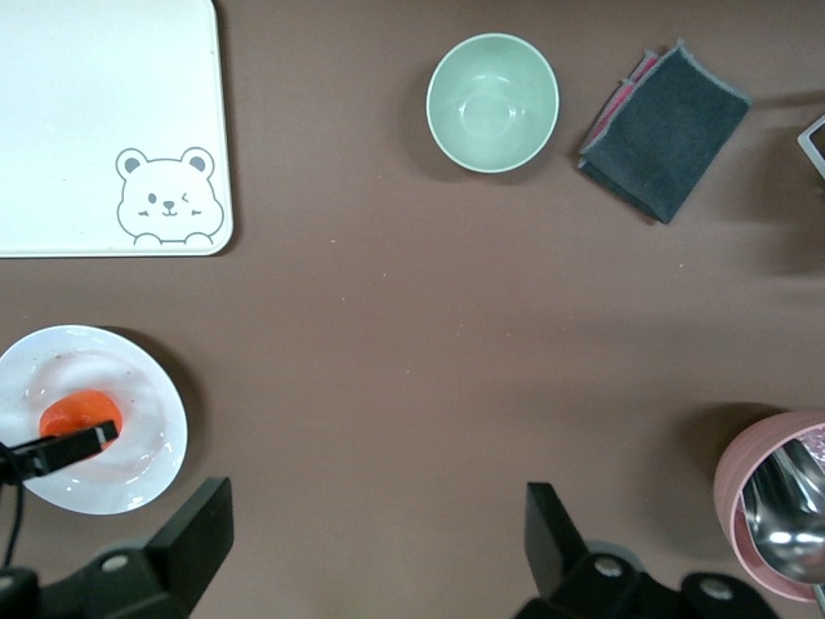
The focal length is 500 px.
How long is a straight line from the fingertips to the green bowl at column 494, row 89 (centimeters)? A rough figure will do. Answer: Approximately 43 cm
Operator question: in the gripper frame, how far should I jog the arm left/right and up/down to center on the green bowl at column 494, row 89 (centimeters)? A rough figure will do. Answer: Right 9 cm; up 24 cm
